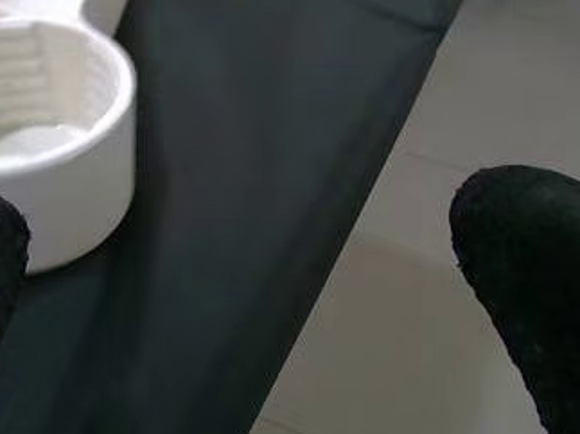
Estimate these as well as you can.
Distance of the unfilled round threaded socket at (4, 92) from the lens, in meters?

That's 0.186m.

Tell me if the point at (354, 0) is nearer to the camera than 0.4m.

yes

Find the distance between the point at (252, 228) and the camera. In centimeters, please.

That's 19.7cm.

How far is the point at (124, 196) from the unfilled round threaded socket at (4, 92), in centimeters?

The distance is about 4.5cm.

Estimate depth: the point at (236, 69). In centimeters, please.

24.4cm from the camera.

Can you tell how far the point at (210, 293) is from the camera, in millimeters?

The depth is 181mm.

